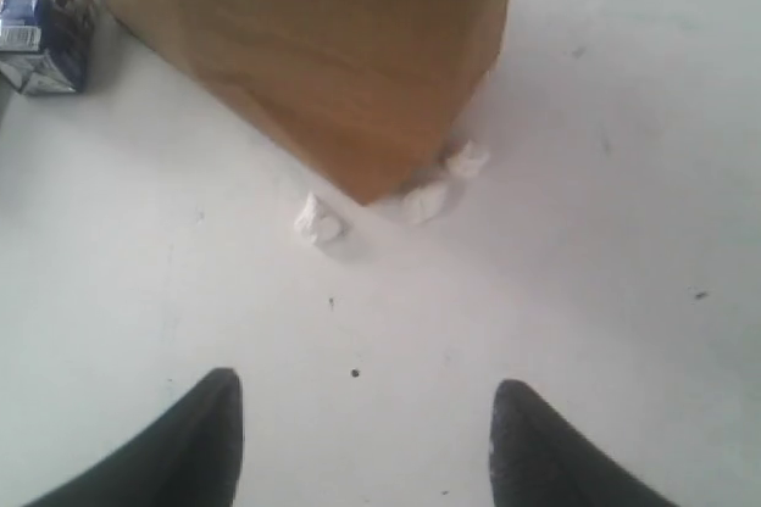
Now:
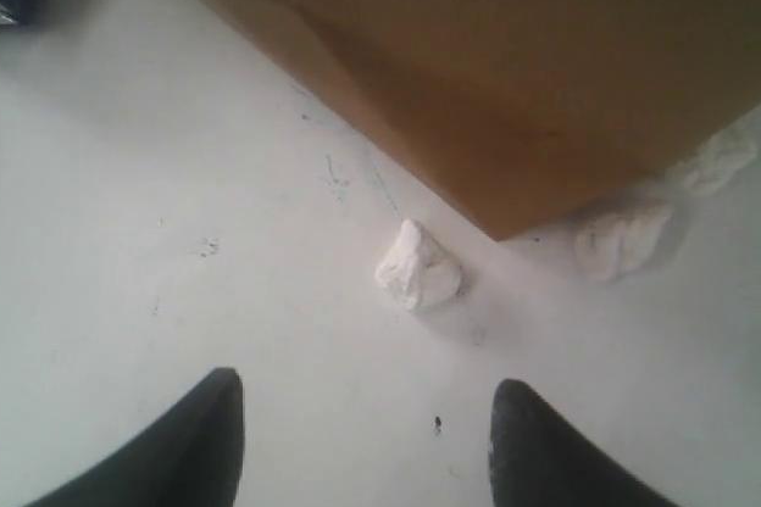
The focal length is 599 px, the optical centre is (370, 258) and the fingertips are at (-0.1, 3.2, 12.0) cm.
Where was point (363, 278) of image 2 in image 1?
[286, 226]
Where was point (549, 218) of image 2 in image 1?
[386, 191]
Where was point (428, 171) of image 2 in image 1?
[321, 167]
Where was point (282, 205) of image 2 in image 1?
[237, 188]
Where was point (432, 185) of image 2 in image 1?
[324, 175]
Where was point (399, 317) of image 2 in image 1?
[307, 247]
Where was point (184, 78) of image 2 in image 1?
[178, 121]
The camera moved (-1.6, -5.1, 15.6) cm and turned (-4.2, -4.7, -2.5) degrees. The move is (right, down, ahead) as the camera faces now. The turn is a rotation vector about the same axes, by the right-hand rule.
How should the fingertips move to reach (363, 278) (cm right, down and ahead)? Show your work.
Match in image 1: (286, 226)
Lens distortion: small
Corrected for the turn = (286, 226) rotated by (4.2, 4.7, 2.5) degrees = (338, 180)
Shift in y = 180 − 278 = -98 px
Pixels from centre = 180 − 258 = -78 px
Depth = (focal length × move down − pixels from centre × move ahead) / shift = (599 × (-5.1) − (-78) × 15.6) / (-98) = (-3054.9 − (-1216.8)) / (-98) = -1838.1 / (-98) = 18.8 cm
Right of the camera = (x − centre x) × depth / focal length = (363 − 370) × 18.8 / 599 = -0.2 cm
Down from the camera = (y − centre y) × depth / focal length = (278 − 258) × 18.8 / 599 = 0.6 cm
Offset = (right, down, depth) − fingertips = (-0.2, 0.6, 18.8) − (-0.1, 3.2, 12.0) = (-0.1, -2.6, 6.8) cm
Is that point where the fingertips would close? no
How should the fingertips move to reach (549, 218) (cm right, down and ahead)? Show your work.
Match in image 1: (386, 191)
Lens distortion: small
Corrected for the turn = (386, 191) rotated by (4.2, 4.7, 2.5) degrees = (440, 147)
Shift in x = 440 − 549 = -109 px
Pixels from centre = 440 − 370 = 70 px
Depth = (focal length × move right − pixels from centre × move ahead) / shift = (599 × (-1.6) − 70 × 15.6) / (-109) = (-958.4 − 1092) / (-109) = -2050.4 / (-109) = 18.8 cm
Right of the camera = (x − centre x) × depth / focal length = (549 − 370) × 18.8 / 599 = 5.6 cm
Down from the camera = (y − centre y) × depth / focal length = (218 − 258) × 18.8 / 599 = -1.3 cm
Offset = (right, down, depth) − fingertips = (5.6, -1.3, 18.8) − (-0.1, 3.2, 12.0) = (5.7, -4.5, 6.8) cm
Is that point where the fingertips would close? no
